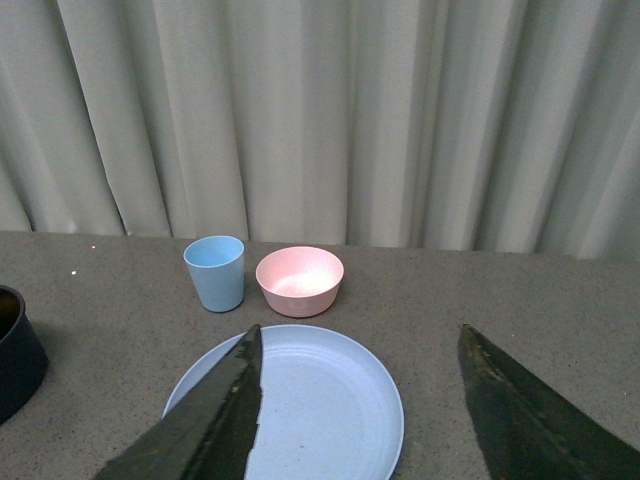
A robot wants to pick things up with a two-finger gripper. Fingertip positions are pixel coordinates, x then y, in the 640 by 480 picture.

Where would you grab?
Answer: [[190, 290], [251, 271]]

